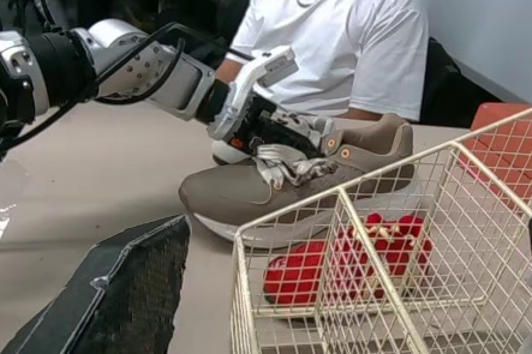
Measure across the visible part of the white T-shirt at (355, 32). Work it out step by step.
Physical span: about 39.7 cm
Opposite edges: (240, 26), (426, 36)
Span in pixels = sqrt((426 - 240)^2 + (36 - 26)^2) = 186 px
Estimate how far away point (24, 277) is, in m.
0.363
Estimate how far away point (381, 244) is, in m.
0.384
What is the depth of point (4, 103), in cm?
31.4
